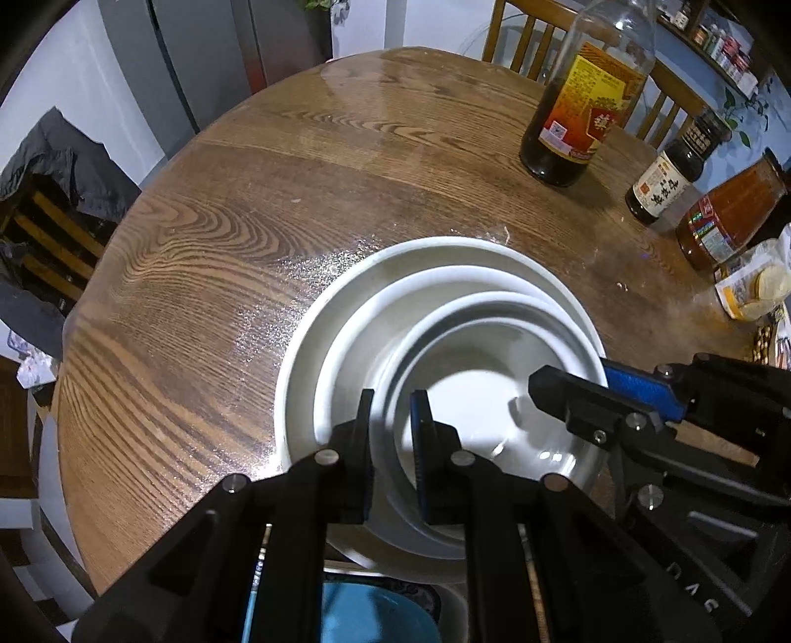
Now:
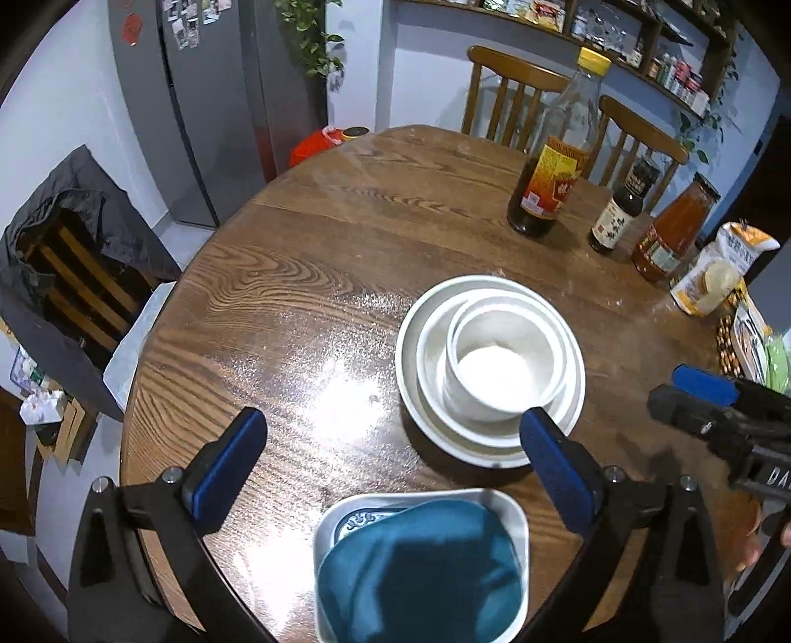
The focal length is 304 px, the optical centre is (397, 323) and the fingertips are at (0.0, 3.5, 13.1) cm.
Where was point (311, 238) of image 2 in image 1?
[244, 180]
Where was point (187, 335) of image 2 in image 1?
[102, 312]
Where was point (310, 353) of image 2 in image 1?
[211, 340]
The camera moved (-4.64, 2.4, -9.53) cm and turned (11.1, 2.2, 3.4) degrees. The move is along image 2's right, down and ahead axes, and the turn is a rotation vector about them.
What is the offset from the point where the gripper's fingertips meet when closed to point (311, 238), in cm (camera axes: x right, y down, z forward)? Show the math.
Same point in image 1: (244, 180)
Lens distortion: too large to triangulate
Depth ≈ 31.7 cm
Right of the camera ≈ -9.5 cm
Down from the camera ≈ -9.4 cm
Offset = (right, down, depth) − fingertips = (-9.5, -9.4, 31.7) − (0.0, 3.5, 13.1) = (-9.5, -12.9, 18.6) cm
Is that point where the fingertips would close? no
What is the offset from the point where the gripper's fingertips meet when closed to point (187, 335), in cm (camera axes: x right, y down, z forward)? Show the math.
Same point in image 1: (102, 312)
Lens distortion: too large to triangulate
Depth ≈ 24.5 cm
Right of the camera ≈ -20.5 cm
Down from the camera ≈ 1.2 cm
Offset = (right, down, depth) − fingertips = (-20.5, 1.2, 24.5) − (0.0, 3.5, 13.1) = (-20.5, -2.3, 11.4) cm
Is that point where the fingertips would close? no
